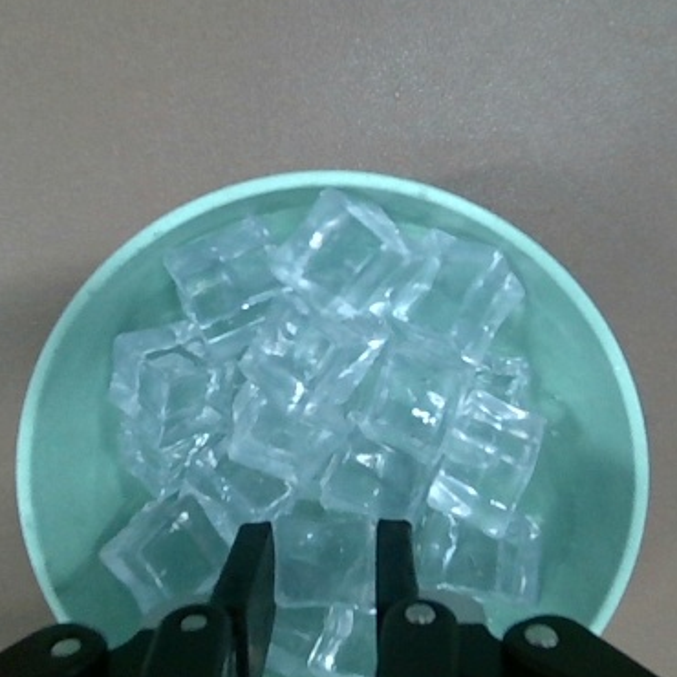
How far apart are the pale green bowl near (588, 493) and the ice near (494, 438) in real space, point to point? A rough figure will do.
25mm.
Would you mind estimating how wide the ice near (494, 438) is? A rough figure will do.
24mm.
